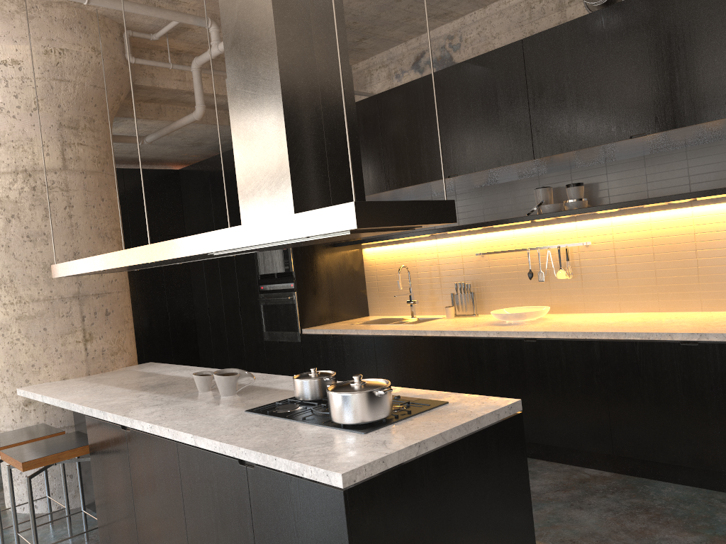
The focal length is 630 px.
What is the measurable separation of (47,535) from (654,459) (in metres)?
3.99

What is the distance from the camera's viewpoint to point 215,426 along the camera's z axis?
2.71 m

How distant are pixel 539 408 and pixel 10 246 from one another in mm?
4017

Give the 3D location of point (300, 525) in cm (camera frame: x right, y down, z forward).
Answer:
(-21, 85, 210)

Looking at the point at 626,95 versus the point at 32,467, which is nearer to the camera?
the point at 32,467

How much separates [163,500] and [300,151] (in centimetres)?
170

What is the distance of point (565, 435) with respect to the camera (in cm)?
443

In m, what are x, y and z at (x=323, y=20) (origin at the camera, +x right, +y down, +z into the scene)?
(-0.16, -1.04, 2.61)

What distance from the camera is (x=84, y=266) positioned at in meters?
3.91

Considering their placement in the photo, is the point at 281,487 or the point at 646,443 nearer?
the point at 281,487

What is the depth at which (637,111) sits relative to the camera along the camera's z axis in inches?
153

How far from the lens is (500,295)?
5.92m

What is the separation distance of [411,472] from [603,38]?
10.3 ft

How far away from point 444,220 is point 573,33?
2.44 meters

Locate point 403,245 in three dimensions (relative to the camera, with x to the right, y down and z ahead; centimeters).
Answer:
(43, -29, 677)

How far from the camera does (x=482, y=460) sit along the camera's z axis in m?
2.40

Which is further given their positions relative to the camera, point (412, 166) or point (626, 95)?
point (412, 166)

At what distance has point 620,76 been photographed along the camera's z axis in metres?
3.93

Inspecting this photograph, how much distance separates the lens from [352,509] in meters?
1.94

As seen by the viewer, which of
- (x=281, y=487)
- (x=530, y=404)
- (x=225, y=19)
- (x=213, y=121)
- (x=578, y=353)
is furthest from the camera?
(x=213, y=121)

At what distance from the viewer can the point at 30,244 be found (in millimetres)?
4584

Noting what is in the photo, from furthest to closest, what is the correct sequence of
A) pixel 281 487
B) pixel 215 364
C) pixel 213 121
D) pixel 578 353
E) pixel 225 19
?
pixel 215 364 → pixel 213 121 → pixel 578 353 → pixel 225 19 → pixel 281 487

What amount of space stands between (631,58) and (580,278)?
2.01 meters
